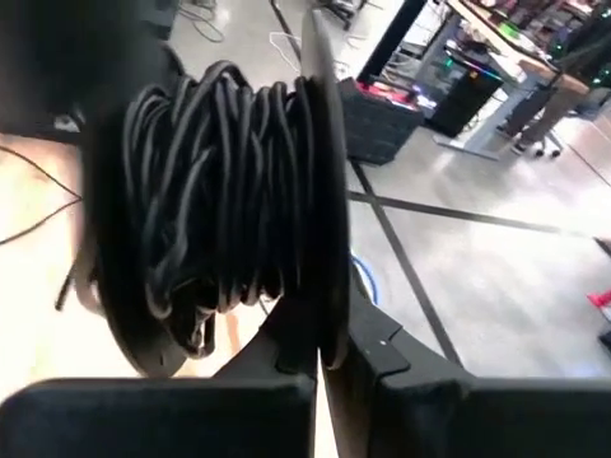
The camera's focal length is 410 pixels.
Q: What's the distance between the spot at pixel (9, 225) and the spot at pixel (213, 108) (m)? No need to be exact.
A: 0.36 m.
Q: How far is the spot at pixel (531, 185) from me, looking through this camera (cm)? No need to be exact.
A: 328 cm.
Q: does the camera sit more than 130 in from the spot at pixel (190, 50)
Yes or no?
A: No.
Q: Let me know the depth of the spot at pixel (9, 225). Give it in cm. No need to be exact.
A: 36 cm.
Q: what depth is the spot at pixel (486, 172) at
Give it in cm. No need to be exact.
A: 309 cm.
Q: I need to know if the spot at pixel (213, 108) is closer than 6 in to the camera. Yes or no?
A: Yes.
